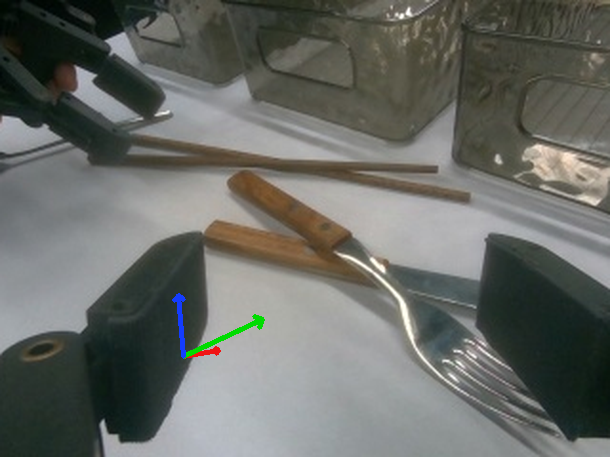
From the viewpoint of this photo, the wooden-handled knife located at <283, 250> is 20.2 cm away.
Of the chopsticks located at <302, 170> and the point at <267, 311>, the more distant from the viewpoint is the chopsticks located at <302, 170>.
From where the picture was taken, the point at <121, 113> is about 36.3 cm away.
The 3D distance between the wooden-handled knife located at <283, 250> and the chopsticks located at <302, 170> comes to 7.5 cm.
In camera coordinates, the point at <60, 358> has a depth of 6.1 cm.
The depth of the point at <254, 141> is 29.4 cm.
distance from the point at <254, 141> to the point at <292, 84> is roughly 4.8 cm
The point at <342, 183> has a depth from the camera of 24.5 cm.
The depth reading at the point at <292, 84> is 29.2 cm.
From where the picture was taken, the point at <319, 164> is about 25.5 cm away.
